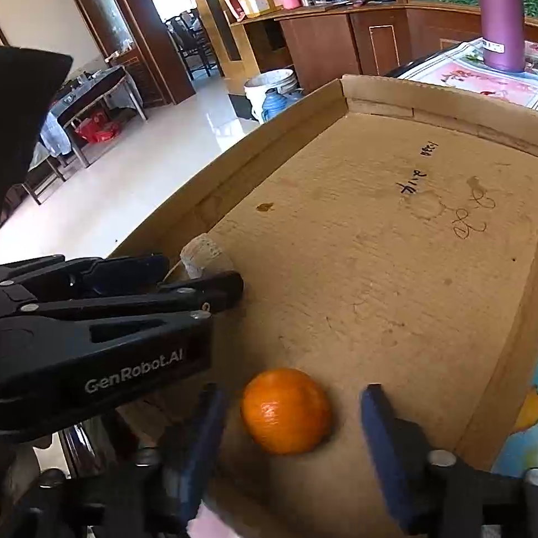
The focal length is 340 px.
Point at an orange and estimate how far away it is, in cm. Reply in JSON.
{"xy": [285, 409], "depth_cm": 11.7}
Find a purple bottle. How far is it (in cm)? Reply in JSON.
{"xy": [501, 54], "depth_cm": 29.4}
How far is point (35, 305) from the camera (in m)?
0.090
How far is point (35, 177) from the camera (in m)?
2.816
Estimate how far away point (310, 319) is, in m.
0.164
